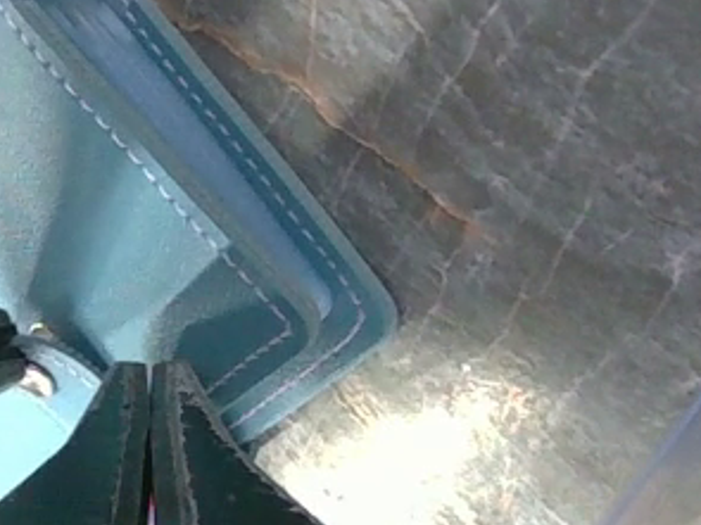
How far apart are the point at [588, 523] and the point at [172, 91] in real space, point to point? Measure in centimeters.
7.7 cm
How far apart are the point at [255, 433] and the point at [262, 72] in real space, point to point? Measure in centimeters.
5.4 cm
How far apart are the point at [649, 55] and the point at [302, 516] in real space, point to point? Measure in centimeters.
5.7 cm
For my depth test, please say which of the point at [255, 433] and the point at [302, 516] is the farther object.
the point at [255, 433]
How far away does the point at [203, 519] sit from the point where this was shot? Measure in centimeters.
8.6 cm
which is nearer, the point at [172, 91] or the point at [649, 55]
the point at [649, 55]
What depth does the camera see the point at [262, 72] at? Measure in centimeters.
13.6 cm
